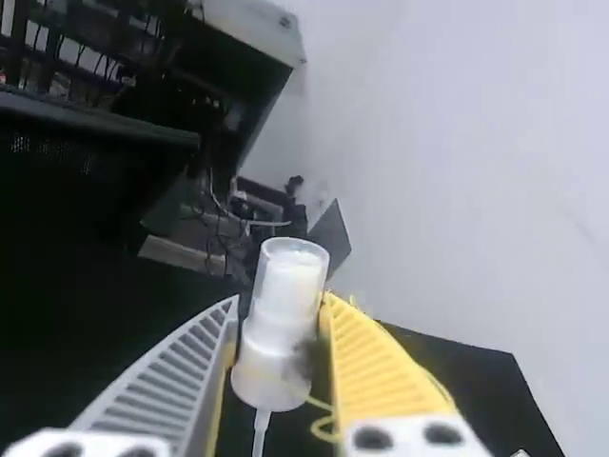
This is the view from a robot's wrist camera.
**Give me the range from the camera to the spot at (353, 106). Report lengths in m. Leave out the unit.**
1.934

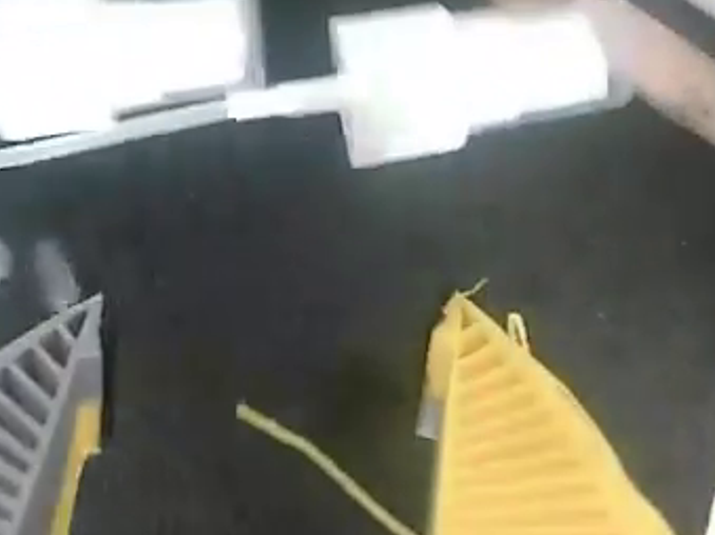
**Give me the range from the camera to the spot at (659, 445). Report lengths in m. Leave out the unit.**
0.174

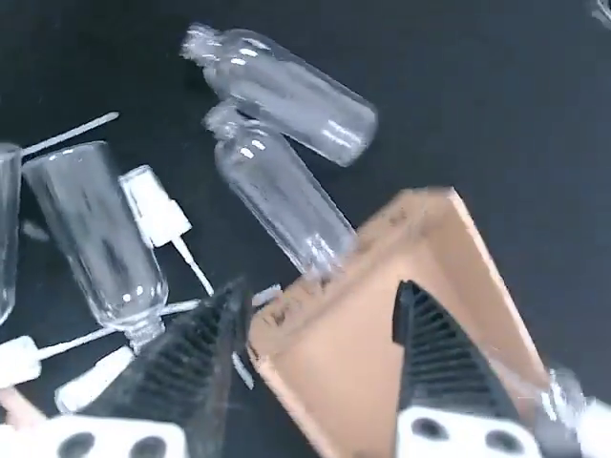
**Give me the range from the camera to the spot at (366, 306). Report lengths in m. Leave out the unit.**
0.315

